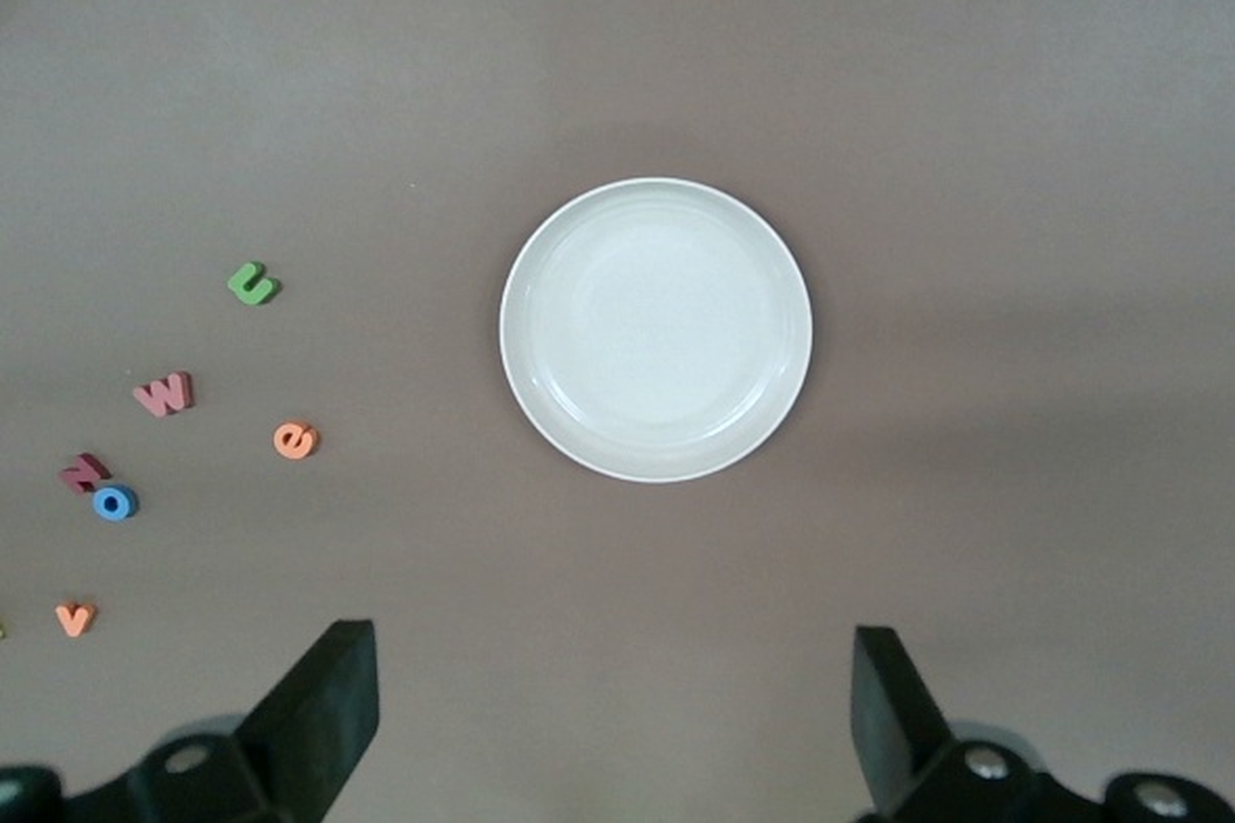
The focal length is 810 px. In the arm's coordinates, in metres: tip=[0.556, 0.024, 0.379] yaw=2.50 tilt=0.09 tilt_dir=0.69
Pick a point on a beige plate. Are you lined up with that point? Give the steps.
Beige plate: pixel (658, 329)
Spot straight below the gripper: (664, 322)
Offset right in the image ≈ -0.004 m
Offset up in the image ≈ -0.004 m
Image right, in the arm's axes = (cos(yaw), sin(yaw)) = (cos(2.50), sin(2.50)) = (-0.801, 0.598)
Image up, in the arm's axes = (-sin(yaw), cos(yaw)) = (-0.598, -0.801)
Move = offset right × image right + offset up × image up = -0.004 × (-0.801, 0.598) + (-0.004) × (-0.598, -0.801) = (0.006, 0.001) m
Target = tip + move = (0.556, 0.024) + (0.006, 0.001) = (0.562, 0.025) m
Distance to move = √(0.006² + 0.001²) = 0.006 m
Lined up (within 0.02 m)? 0.006 < 0.02, so yes
